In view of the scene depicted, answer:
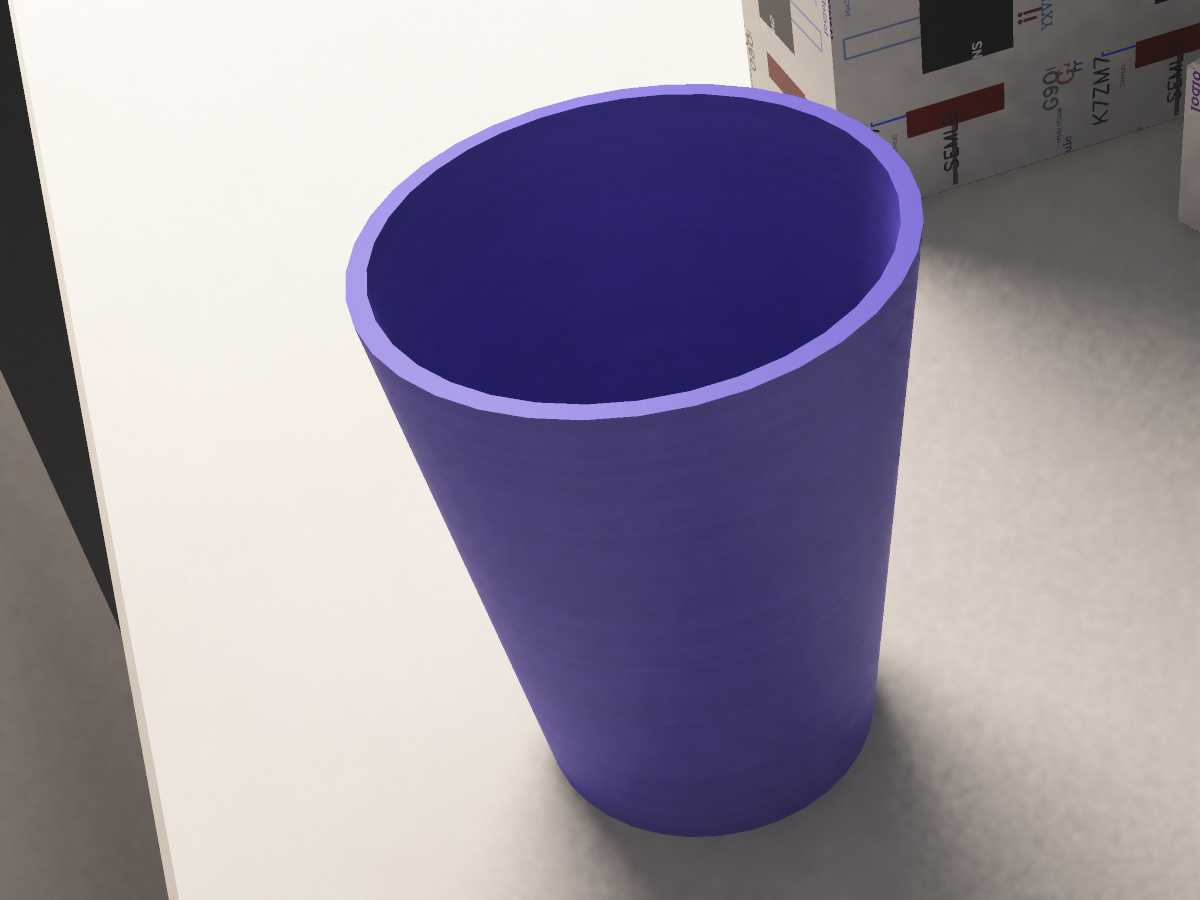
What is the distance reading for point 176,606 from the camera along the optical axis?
35.7 cm

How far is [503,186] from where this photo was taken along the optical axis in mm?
284

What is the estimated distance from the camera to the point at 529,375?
0.985 feet

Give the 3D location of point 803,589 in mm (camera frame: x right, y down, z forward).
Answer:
(28, 19, 258)

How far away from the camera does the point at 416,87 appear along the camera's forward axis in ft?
1.643

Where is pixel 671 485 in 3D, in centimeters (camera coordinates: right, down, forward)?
(0.9, 0.4, 23.4)

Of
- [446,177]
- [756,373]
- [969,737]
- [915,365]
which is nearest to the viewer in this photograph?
[756,373]

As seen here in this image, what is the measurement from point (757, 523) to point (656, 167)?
2.82 inches

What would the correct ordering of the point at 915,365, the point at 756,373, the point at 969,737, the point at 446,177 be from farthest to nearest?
the point at 915,365
the point at 969,737
the point at 446,177
the point at 756,373

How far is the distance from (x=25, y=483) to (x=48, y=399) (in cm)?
100.0

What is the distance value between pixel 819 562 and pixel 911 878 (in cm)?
6.0

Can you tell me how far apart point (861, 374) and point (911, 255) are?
17 millimetres

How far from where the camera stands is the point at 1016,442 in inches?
14.02

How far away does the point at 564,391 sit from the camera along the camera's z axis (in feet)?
1.003

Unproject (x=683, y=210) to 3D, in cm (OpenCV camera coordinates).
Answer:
(1.3, -3.8, 29.2)

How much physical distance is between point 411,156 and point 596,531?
252 millimetres

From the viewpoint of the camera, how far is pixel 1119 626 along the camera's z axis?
0.317 meters

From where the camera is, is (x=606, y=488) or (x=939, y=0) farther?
(x=939, y=0)

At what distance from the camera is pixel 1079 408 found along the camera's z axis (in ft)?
1.184

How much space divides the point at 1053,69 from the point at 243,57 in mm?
236

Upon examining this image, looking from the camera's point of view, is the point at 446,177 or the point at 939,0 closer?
the point at 446,177

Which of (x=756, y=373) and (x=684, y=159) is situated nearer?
(x=756, y=373)

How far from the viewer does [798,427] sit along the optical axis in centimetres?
23.4
